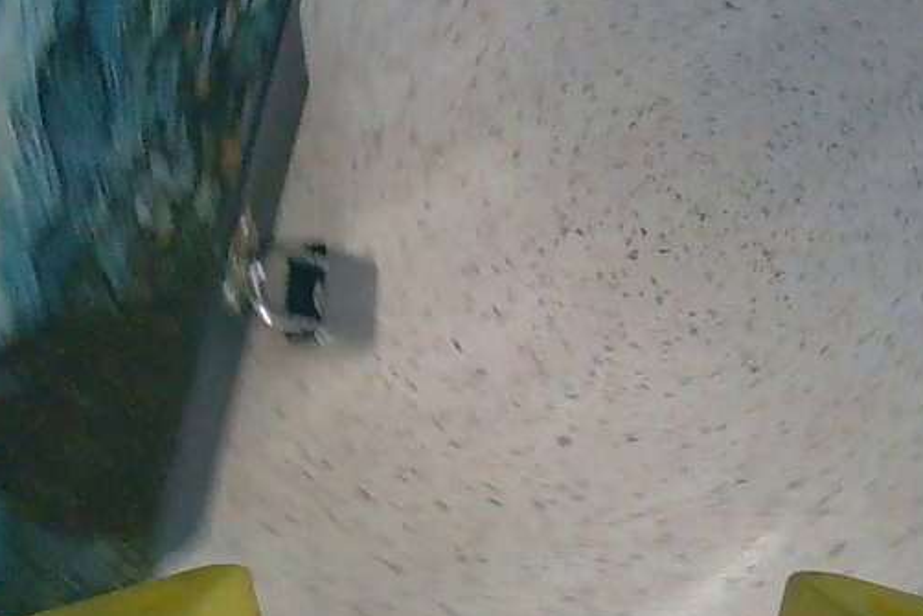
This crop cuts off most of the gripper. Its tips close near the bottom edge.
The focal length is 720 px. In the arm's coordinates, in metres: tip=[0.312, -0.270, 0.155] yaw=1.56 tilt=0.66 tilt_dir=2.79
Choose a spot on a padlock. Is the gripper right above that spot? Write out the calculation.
Padlock: at (306, 291)
Where the gripper would land: (405, 512)
Gap right in the picture ~ -0.033 m
Gap up in the picture ~ 0.065 m
Picture right, in the arm's axes = (cos(yaw), sin(yaw)) = (cos(1.56), sin(1.56)) = (0.011, 1.000)
Picture up, in the arm's axes = (-sin(yaw), cos(yaw)) = (-1.000, 0.011)
Move = gap right * picture right + gap up * picture up = -0.033 * (0.011, 1.000) + 0.065 * (-1.000, 0.011) = (-0.065, -0.032) m
Goal = tip + move = (0.312, -0.270) + (-0.065, -0.032) = (0.247, -0.302) m
Distance to move = sqrt((-0.065)**2 + (-0.032)**2) = 0.072 m
Lined up (within 0.02 m)? 0.072 >= 0.02, so no
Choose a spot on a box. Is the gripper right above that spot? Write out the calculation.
Box: at (103, 181)
Where the gripper would land: (405, 512)
Gap right in the picture ~ -0.074 m
Gap up in the picture ~ 0.077 m
Picture right, in the arm's axes = (cos(yaw), sin(yaw)) = (cos(1.56), sin(1.56)) = (0.011, 1.000)
Picture up, in the arm's axes = (-sin(yaw), cos(yaw)) = (-1.000, 0.011)
Move = gap right * picture right + gap up * picture up = -0.074 * (0.011, 1.000) + 0.077 * (-1.000, 0.011) = (-0.078, -0.073) m
Goal = tip + move = (0.312, -0.270) + (-0.078, -0.073) = (0.234, -0.343) m
Distance to move = sqrt((-0.078)**2 + (-0.073)**2) = 0.107 m
Lined up (within 0.02 m)? 0.107 >= 0.02, so no
